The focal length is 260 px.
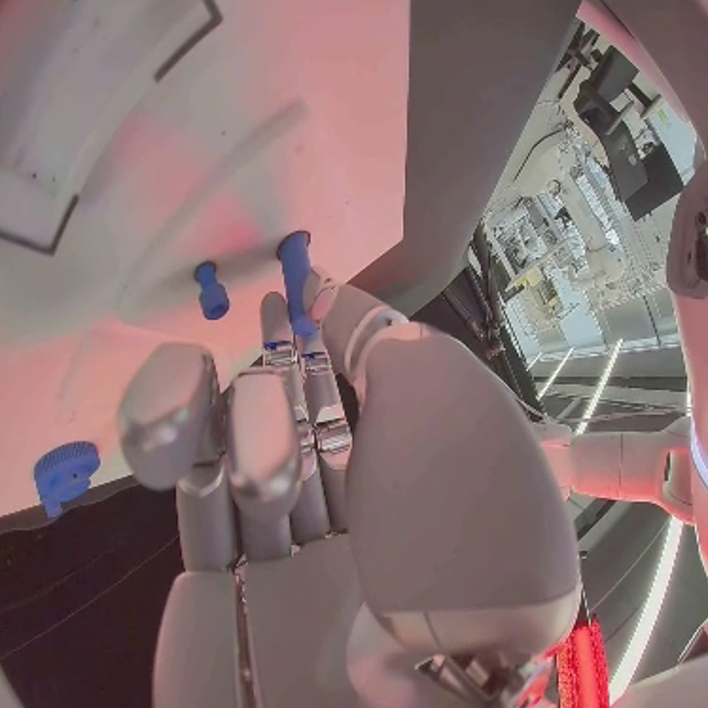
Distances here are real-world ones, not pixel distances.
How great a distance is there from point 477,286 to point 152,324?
2.491 ft

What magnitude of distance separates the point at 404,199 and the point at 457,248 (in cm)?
24.9

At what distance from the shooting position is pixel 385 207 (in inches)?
7.14

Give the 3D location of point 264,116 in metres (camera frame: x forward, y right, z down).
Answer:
(0.078, -0.034, -0.071)

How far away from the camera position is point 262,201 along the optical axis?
10.9cm

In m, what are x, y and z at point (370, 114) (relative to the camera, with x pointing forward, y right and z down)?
(0.105, 0.006, -0.093)

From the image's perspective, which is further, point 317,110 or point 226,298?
point 226,298

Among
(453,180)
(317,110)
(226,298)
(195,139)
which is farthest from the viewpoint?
(453,180)

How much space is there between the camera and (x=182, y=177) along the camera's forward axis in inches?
2.96

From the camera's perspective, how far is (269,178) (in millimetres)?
103

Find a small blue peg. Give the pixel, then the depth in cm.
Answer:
[292,267], 13.2 cm

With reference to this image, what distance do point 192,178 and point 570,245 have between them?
369.8cm

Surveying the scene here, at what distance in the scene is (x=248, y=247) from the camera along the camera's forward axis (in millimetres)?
126

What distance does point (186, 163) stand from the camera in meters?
0.073

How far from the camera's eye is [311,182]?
0.394ft

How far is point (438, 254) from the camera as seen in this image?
363 millimetres

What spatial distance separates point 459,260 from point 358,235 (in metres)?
0.364

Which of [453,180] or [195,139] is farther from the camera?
[453,180]
